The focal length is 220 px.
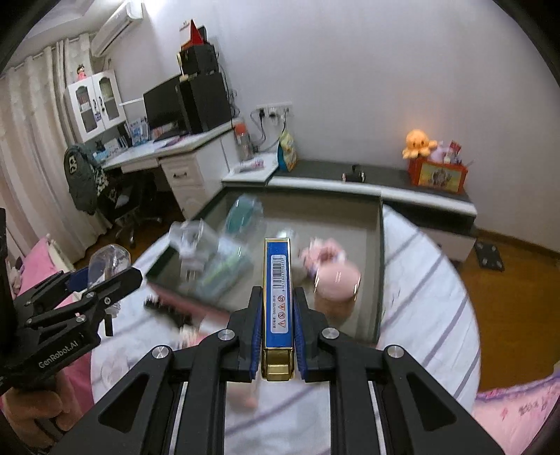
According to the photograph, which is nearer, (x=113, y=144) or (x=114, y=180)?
(x=114, y=180)

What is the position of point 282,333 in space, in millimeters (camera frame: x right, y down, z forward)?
(3, 44, 95)

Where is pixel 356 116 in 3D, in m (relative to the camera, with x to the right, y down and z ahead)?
(0.470, -0.719, 1.052)

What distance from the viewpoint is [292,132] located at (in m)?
1.28

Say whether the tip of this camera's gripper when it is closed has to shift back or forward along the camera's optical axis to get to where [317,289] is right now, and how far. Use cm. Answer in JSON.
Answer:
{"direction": "forward", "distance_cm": 7.5}

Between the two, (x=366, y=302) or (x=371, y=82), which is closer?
(x=366, y=302)

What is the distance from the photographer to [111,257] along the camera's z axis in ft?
0.49

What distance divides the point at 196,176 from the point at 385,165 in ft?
3.72

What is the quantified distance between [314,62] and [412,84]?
0.57 meters

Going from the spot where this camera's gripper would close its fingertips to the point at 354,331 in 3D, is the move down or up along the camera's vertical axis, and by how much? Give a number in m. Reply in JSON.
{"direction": "down", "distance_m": 0.063}

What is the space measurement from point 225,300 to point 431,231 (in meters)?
1.09

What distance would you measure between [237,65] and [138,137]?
1329 millimetres

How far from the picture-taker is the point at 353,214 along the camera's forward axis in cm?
33.6

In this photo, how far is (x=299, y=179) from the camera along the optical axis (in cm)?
115.6

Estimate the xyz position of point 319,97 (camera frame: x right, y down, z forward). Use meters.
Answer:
(0.256, -0.842, 1.056)

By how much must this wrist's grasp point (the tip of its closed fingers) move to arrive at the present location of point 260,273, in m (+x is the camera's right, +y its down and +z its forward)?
(-0.022, 0.009, 0.163)

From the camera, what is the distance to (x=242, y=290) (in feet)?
0.90

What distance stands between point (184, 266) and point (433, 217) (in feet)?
3.70

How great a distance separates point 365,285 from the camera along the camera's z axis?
248 mm

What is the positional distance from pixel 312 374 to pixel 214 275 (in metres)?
0.21

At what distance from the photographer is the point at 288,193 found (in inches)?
14.25

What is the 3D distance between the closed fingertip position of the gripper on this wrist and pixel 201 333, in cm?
12.3

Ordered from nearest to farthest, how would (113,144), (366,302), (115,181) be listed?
(366,302), (115,181), (113,144)

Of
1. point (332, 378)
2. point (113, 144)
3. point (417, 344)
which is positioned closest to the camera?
point (332, 378)

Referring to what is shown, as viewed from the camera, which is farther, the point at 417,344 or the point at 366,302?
the point at 366,302

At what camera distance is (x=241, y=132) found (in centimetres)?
126.7

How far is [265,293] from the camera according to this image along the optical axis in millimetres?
109
